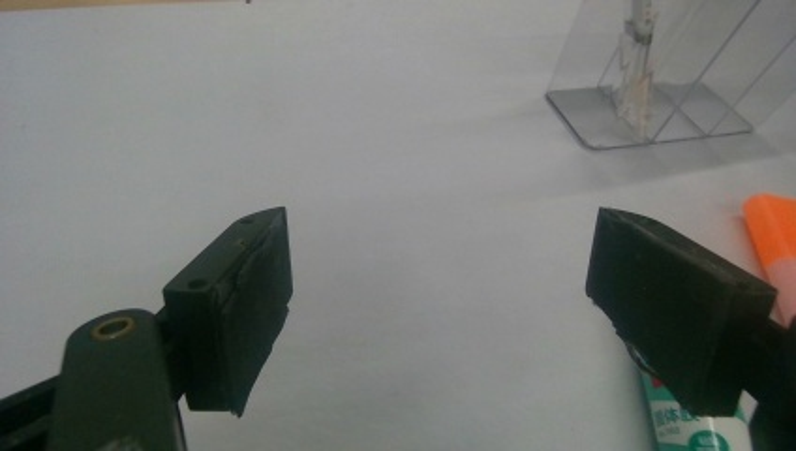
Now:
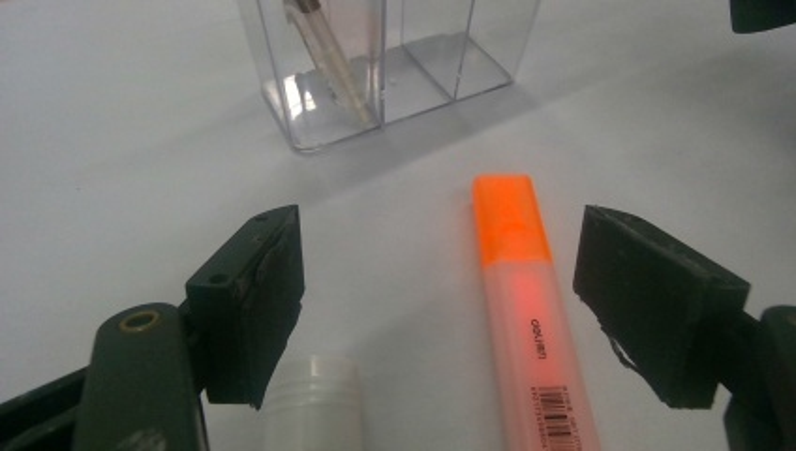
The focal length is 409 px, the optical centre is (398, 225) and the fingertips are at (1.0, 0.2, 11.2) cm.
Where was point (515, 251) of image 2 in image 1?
[792, 255]
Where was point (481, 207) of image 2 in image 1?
[759, 218]
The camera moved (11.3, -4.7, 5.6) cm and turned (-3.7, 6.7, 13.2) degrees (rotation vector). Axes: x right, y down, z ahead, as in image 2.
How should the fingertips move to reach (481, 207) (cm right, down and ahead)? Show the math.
In image 1: (759, 218)
Lens distortion: small
Corrected for the turn = (759, 218) rotated by (3.7, -6.7, -13.2) degrees = (672, 123)
Parallax in x = 672 − 481 = 191 px
Pixels from centre = 672 − 398 = 274 px
Depth = (focal length × move right − pixels from centre × move ahead) / parallax = (409 × 11.3 − 274 × 5.6) / 191 = (4621.7 − 1534.4) / 191 = 3087.3 / 191 = 16.2 cm
Right of the camera = (x − centre x) × depth / focal length = (481 − 398) × 16.2 / 409 = 3.3 cm
Down from the camera = (y − centre y) × depth / focal length = (207 − 225) × 16.2 / 409 = -0.7 cm
Offset = (right, down, depth) − fingertips = (3.3, -0.7, 16.2) − (1.0, 0.2, 11.2) = (2.3, -0.9, 5.0) cm
Is that point where the fingertips would close? no
